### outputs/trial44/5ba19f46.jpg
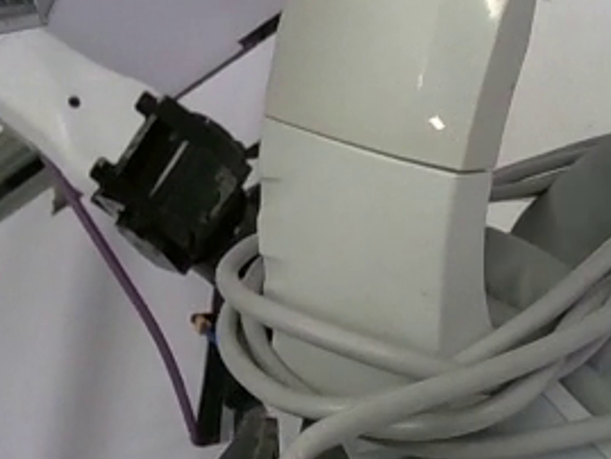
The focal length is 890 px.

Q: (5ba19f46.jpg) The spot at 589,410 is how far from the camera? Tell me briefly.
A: 15.8 centimeters from the camera.
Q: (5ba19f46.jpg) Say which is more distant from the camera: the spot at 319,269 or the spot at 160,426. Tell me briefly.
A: That's the spot at 160,426.
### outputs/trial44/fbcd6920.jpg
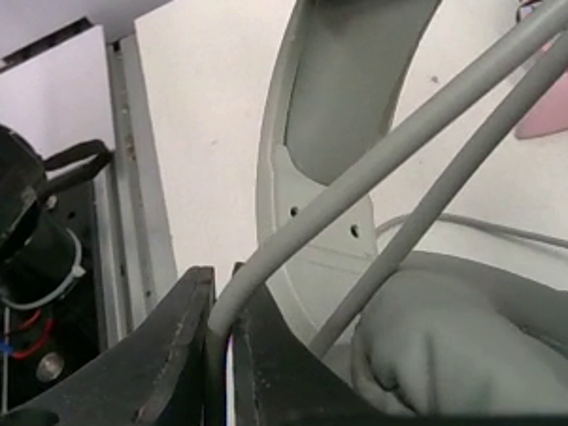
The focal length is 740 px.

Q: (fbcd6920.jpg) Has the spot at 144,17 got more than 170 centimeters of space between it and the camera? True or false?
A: false
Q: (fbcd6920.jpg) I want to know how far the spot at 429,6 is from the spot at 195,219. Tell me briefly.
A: Around 32.8 centimeters, point to point.
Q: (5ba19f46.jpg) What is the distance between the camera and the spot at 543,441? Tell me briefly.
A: Around 15.0 centimeters.
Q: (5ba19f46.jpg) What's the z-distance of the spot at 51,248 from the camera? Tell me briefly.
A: Around 90.1 centimeters.
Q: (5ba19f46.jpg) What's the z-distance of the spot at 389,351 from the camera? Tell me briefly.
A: I'd say 14.4 centimeters.
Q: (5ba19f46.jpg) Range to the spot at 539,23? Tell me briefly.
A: About 59.3 centimeters from the camera.
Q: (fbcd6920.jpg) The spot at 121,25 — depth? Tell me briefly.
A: It's about 73.7 centimeters away.
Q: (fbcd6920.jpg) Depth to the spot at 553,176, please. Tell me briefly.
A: Roughly 42.8 centimeters from the viewpoint.
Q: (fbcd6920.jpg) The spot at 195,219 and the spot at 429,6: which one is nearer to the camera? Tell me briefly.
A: The spot at 429,6 is closer.
